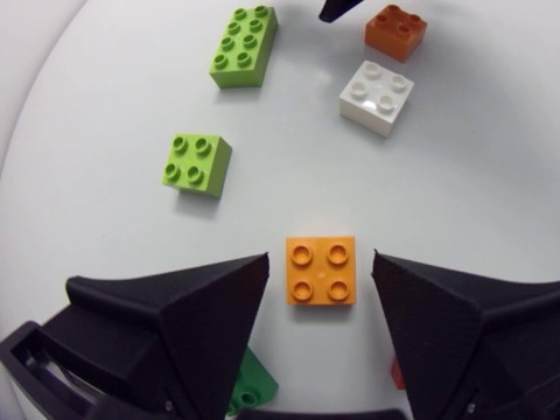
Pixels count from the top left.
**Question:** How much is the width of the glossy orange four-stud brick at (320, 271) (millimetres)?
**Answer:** Just about 31 millimetres.

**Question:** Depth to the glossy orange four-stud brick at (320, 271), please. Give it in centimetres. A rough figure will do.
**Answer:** Its depth is about 11 centimetres.

